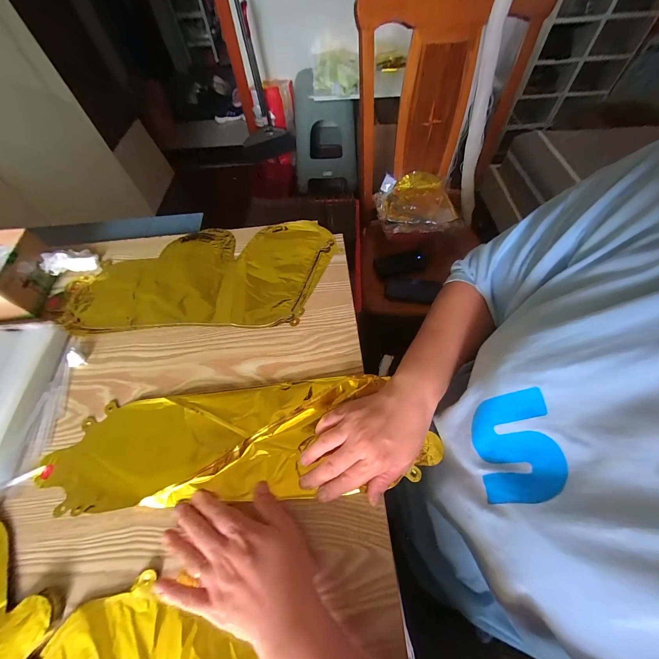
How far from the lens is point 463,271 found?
1.198ft

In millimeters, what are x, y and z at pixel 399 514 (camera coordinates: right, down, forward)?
(94, 248, 376)

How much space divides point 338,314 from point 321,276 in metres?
0.08

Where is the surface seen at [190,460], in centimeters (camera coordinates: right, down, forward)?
(-16.3, 15.3, 32.8)

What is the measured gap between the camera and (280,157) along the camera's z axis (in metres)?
1.76

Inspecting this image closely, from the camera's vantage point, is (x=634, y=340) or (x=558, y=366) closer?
(x=634, y=340)

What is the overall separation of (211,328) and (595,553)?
1.421 ft

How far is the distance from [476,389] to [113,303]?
0.53 meters

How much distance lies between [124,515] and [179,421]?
105 mm

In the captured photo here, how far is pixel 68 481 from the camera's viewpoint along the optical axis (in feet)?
1.06

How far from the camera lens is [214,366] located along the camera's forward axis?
0.39m

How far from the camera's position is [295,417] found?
0.33 metres

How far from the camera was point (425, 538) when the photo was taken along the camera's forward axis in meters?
0.36

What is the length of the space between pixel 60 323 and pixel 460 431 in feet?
1.84

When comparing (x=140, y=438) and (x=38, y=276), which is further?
(x=38, y=276)

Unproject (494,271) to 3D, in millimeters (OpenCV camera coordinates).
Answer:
(184, -64, 312)

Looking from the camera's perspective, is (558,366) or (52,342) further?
(52,342)

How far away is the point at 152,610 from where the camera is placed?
0.27m

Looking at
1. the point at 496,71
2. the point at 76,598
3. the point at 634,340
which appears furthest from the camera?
the point at 496,71

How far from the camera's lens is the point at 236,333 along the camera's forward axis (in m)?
0.41

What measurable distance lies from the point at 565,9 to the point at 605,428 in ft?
8.70

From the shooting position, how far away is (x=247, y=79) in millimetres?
1510

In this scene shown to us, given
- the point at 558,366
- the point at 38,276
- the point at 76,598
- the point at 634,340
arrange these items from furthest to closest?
the point at 38,276 → the point at 76,598 → the point at 558,366 → the point at 634,340
